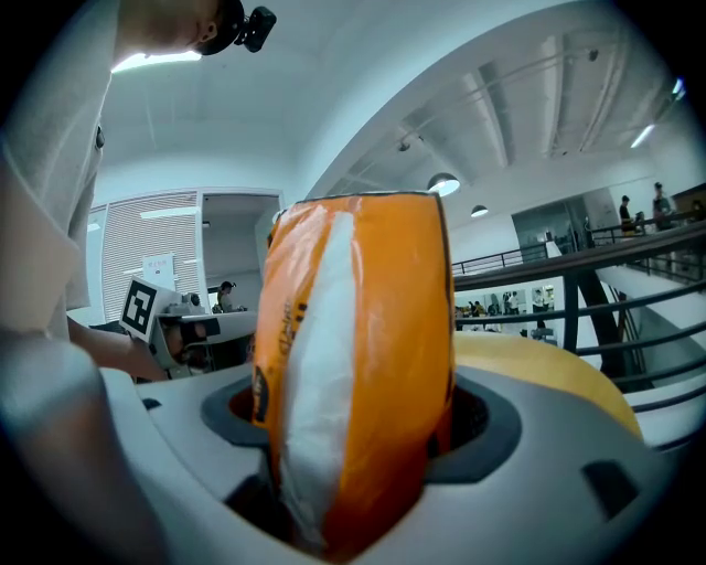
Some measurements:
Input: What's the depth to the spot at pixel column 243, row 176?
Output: 1.53 m from the camera.
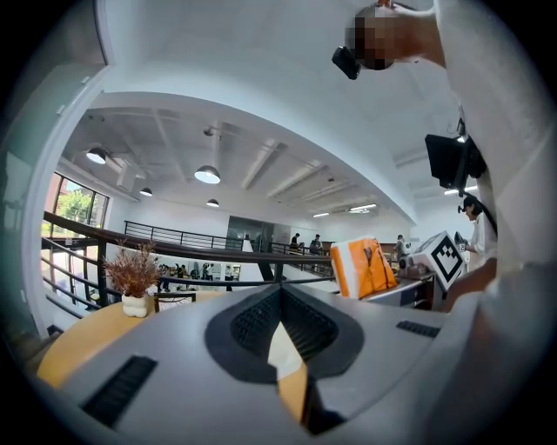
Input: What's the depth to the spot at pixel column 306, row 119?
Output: 1.24 m from the camera.
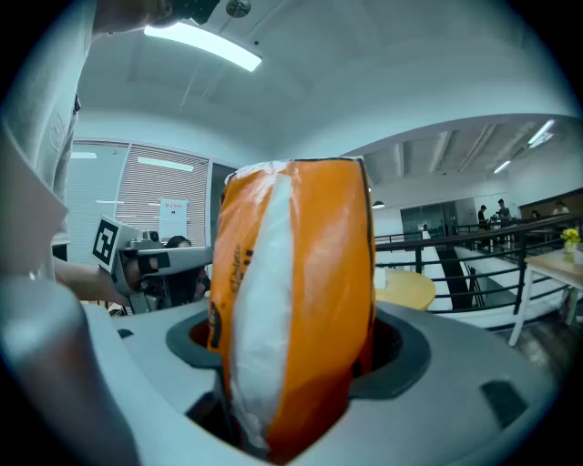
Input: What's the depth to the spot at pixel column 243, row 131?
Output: 2.09 m from the camera.
